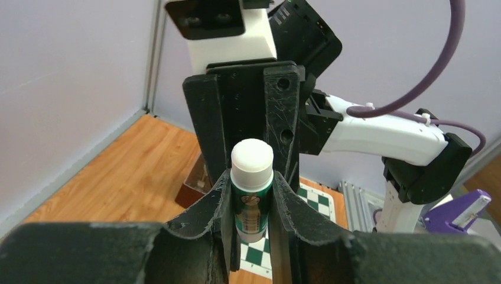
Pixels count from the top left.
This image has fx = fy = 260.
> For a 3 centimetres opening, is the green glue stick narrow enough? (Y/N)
Y
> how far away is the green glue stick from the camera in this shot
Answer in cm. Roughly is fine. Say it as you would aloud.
ten centimetres
